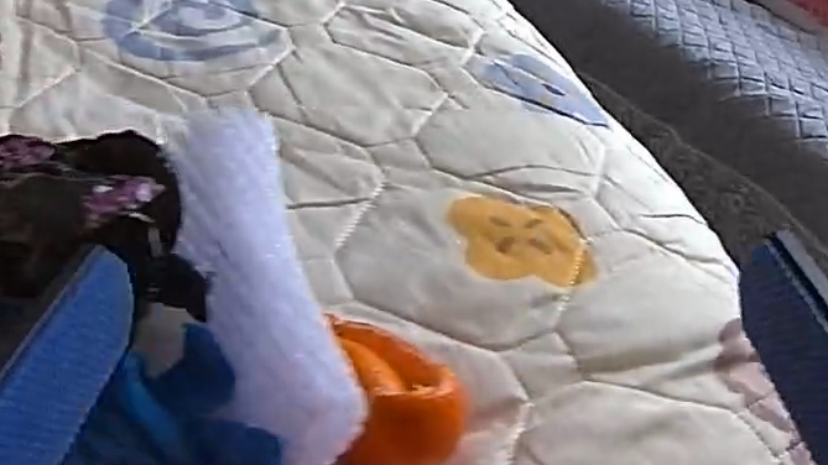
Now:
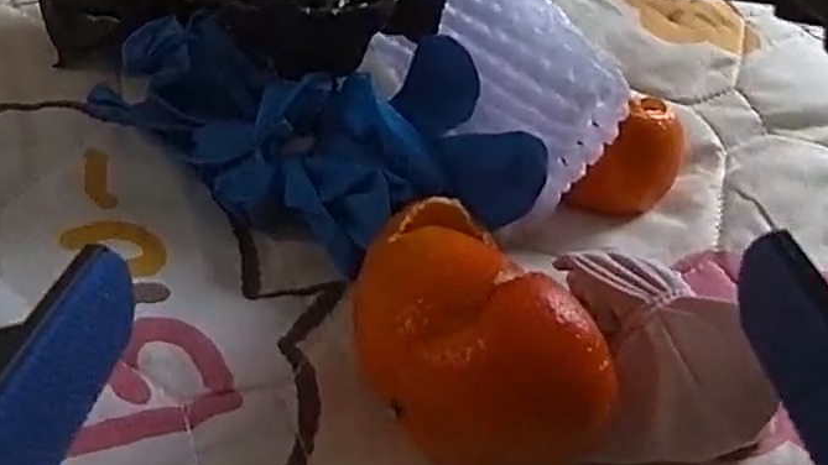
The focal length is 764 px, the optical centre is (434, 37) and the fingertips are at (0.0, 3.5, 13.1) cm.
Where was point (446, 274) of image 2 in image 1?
out of view
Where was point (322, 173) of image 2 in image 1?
[90, 447]
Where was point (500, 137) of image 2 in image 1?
[245, 431]
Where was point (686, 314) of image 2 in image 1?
out of view
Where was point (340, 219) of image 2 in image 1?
out of view
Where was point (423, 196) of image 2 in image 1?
out of view
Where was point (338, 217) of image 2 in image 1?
out of view
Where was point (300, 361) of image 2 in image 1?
out of view
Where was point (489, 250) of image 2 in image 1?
out of view
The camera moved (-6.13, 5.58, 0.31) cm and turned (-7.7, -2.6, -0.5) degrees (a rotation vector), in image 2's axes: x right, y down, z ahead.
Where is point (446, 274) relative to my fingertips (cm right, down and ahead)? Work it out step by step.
In image 1: out of view, so can't triangulate
Depth ≈ 15.0 cm
Right of the camera ≈ 0.2 cm
Down from the camera ≈ 4.8 cm
Offset = (right, down, depth) - fingertips = (0.2, 4.8, 15.0) - (0.0, 3.5, 13.1) = (0.2, 1.3, 1.9) cm
If I closed now, would that point be between the fingertips? no
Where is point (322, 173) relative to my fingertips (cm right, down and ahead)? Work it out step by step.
In image 1: (90, 447)
Lens distortion: too large to triangulate
Depth ≈ 19.1 cm
Right of the camera = (x - centre x) * depth / focal length = (322 - 434) * 19.1 / 764 = -2.8 cm
Down from the camera = (y - centre y) * depth / focal length = (173 - 37) * 19.1 / 764 = 3.4 cm
Offset = (right, down, depth) - fingertips = (-2.8, 3.4, 19.1) - (0.0, 3.5, 13.1) = (-2.8, -0.1, 6.0) cm
If I closed now, would that point be between the fingertips? no
